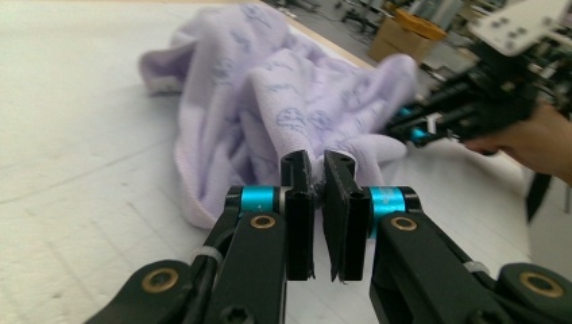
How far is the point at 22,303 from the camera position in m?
0.118

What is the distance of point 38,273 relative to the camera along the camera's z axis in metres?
0.126

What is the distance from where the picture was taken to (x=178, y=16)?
0.377m

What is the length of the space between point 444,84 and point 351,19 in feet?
12.237

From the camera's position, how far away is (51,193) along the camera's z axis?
0.504 feet

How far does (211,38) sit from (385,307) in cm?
19.6

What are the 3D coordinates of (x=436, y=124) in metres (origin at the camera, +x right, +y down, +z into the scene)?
(0.148, -0.037, 0.288)

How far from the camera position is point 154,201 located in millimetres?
171

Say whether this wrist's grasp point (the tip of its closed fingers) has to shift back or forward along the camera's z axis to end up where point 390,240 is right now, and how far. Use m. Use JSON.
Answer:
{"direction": "back", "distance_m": 0.047}

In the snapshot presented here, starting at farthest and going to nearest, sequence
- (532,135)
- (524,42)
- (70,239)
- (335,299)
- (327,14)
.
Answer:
(327,14)
(532,135)
(524,42)
(335,299)
(70,239)

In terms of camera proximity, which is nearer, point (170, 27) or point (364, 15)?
point (170, 27)

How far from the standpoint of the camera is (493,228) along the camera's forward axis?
0.271 m

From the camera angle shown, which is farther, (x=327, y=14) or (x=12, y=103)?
(x=327, y=14)

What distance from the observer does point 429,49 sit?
263.9cm

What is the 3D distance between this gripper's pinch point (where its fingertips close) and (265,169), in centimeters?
7.5

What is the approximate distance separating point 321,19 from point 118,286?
348.8cm

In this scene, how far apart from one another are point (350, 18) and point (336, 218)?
397.0 centimetres

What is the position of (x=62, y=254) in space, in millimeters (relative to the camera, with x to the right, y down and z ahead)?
(-104, 43, 135)

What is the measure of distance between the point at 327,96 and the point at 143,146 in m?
0.152

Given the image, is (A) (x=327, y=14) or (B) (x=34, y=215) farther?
(A) (x=327, y=14)

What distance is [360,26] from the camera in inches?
138.66

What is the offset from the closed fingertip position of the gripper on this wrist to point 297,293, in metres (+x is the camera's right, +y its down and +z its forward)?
(-0.003, 0.065, 0.047)

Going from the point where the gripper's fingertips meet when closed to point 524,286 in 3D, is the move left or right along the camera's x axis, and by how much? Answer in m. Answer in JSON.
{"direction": "right", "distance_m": 0.035}

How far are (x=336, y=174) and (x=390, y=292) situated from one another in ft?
0.120

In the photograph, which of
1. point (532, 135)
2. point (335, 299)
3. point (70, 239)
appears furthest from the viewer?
point (532, 135)

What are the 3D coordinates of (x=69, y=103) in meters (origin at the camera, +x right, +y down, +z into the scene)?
(-0.152, -0.041, 0.204)

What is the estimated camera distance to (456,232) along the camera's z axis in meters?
0.248
